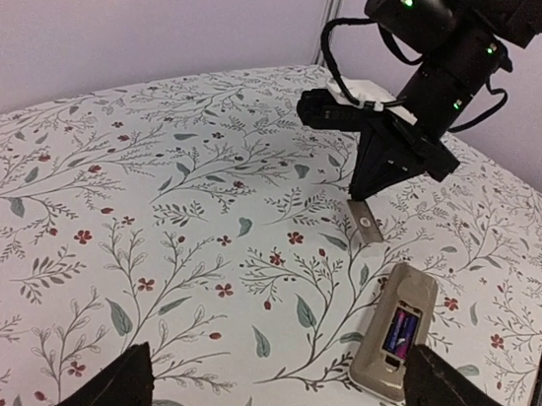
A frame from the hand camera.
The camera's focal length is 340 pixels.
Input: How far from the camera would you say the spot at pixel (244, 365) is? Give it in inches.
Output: 8.4 in.
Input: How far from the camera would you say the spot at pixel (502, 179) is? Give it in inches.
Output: 21.4 in.
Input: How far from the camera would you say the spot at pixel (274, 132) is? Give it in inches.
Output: 19.0 in.
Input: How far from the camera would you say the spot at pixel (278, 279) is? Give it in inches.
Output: 10.9 in.
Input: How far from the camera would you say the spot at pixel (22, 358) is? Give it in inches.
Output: 6.7 in.
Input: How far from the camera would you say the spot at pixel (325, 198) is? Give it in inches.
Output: 14.9 in.
